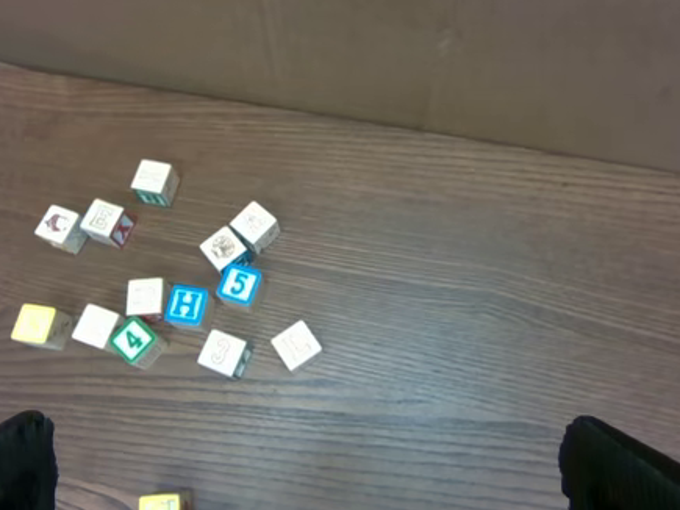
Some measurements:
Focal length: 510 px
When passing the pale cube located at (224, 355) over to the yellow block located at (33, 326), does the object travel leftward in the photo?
Yes

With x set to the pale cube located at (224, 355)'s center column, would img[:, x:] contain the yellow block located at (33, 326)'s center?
No

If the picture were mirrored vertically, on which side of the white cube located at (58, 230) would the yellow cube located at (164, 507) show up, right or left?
Right

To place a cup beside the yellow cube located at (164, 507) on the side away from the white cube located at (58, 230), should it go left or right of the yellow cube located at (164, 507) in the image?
Right

